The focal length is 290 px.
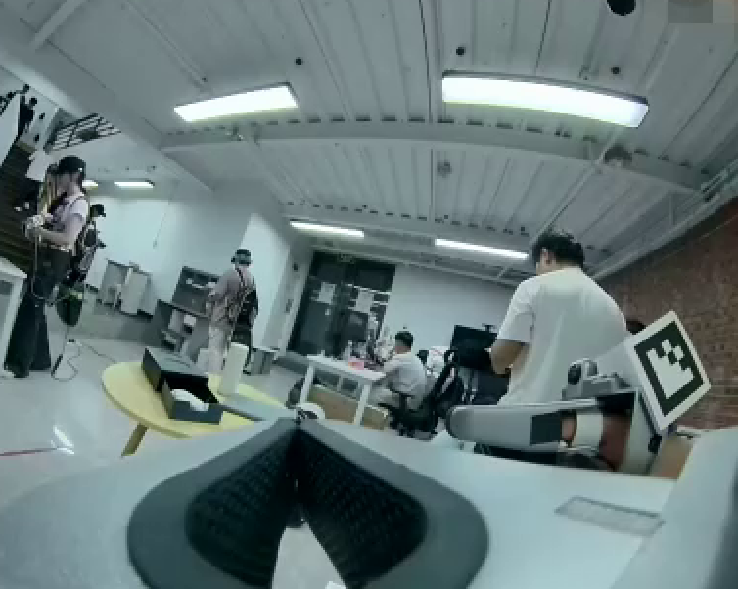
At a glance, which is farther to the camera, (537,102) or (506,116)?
(506,116)

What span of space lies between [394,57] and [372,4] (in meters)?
0.44

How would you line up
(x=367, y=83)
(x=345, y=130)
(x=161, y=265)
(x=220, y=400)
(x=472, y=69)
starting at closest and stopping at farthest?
(x=220, y=400) → (x=472, y=69) → (x=367, y=83) → (x=345, y=130) → (x=161, y=265)

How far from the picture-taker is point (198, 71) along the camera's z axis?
1.98 metres

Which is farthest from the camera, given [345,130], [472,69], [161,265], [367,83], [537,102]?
[161,265]

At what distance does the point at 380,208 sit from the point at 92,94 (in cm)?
408.8

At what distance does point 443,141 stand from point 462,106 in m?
0.32

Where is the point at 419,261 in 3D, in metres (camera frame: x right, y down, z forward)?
(0.894, -0.573, 5.258)

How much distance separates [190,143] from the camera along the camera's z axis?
290.3 centimetres

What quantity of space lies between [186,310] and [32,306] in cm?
237.6

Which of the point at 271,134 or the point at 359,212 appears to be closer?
the point at 271,134

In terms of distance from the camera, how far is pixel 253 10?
4.648 ft

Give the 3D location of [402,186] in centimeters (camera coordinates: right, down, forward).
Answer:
(44.6, -132.7, 361.8)

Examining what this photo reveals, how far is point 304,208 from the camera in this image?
15.480 ft

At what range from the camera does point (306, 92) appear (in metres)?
2.24

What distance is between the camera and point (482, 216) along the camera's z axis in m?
3.89

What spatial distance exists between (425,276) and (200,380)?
4.89m

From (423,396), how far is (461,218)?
2.43 m

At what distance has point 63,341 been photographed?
2.05 m

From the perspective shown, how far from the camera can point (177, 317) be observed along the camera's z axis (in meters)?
3.70

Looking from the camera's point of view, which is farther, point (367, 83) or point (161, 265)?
point (161, 265)

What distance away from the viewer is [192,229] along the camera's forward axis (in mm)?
4091

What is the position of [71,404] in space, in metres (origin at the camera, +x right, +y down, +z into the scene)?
(-1.916, 0.800, 1.286)
